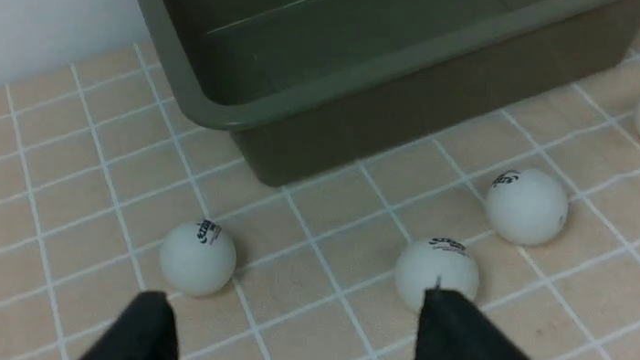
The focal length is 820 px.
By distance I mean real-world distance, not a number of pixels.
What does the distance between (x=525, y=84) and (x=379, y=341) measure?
0.603 ft

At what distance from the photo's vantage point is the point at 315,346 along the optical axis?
1.387ft

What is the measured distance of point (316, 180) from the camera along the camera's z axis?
497mm

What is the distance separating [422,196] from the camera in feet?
1.576

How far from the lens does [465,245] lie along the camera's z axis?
0.456m

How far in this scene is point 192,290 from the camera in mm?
435

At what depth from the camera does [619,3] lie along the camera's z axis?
0.458m

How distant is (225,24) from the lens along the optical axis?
597mm

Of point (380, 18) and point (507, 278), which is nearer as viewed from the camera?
point (507, 278)

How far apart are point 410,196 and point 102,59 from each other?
25.9 cm

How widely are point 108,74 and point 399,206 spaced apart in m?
0.241

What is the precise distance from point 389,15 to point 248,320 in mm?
262

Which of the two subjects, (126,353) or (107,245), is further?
(107,245)

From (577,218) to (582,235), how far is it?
11 millimetres

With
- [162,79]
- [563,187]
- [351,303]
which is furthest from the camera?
[162,79]

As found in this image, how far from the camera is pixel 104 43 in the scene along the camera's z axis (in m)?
0.602

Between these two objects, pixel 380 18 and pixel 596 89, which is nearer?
pixel 596 89

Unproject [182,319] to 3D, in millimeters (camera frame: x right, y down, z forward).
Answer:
(-74, 75, 442)

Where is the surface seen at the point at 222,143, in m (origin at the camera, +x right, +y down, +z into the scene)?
(-0.063, -0.023, 0.524)

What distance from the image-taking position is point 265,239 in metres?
0.470

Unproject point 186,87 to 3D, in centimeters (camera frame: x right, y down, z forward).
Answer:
(-7.0, -4.9, 42.9)

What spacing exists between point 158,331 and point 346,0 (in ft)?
1.742

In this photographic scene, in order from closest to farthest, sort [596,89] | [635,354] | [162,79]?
1. [635,354]
2. [596,89]
3. [162,79]
